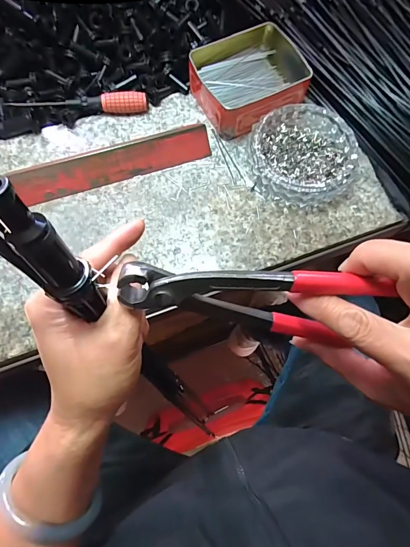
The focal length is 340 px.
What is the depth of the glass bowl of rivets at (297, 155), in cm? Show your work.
Endpoints: (250, 155), (359, 155)
Real span ≈ 12.5 cm
Apparent span = 359 - 250 = 109 px
Depth = focal length × real span / apparent span = 340 × 12.5 / 109 = 39.0 cm
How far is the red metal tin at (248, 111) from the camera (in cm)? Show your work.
Endpoints: (198, 104), (296, 47)
Real span ≈ 13.8 cm
Apparent span = √((296 - 198)² + (104 - 47)²) = 113 px
Depth = focal length × real span / apparent span = 340 × 13.8 / 113 = 41.5 cm
